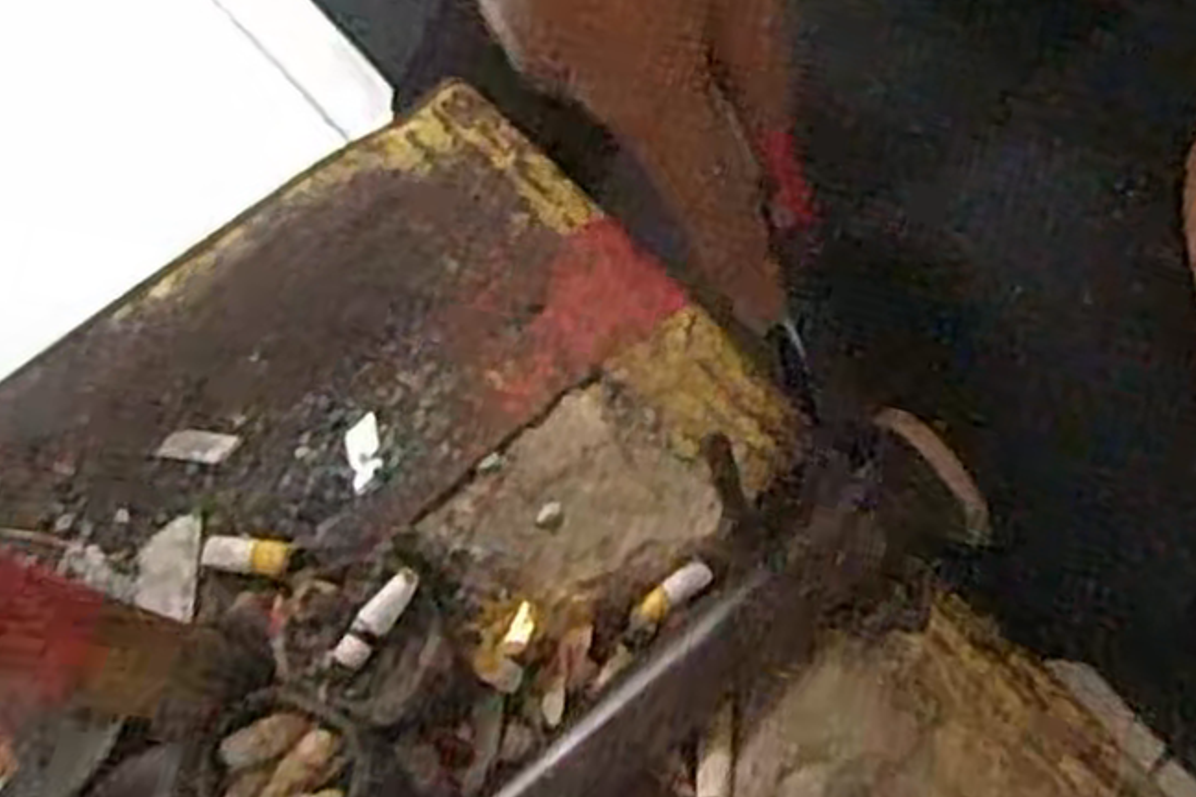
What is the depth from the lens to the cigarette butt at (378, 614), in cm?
36.5
